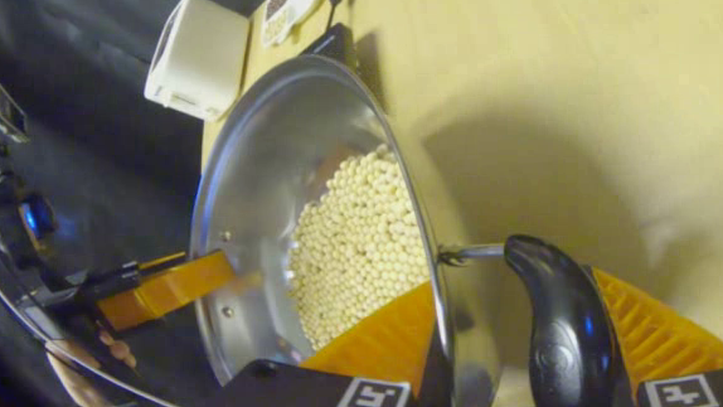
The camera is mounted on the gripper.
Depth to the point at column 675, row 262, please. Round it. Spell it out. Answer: twenty-one centimetres
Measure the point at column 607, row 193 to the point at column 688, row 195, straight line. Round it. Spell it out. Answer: six centimetres
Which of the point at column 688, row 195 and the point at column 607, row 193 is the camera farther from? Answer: the point at column 607, row 193
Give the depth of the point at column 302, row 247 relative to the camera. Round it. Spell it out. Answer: thirty-two centimetres
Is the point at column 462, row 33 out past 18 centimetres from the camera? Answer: yes
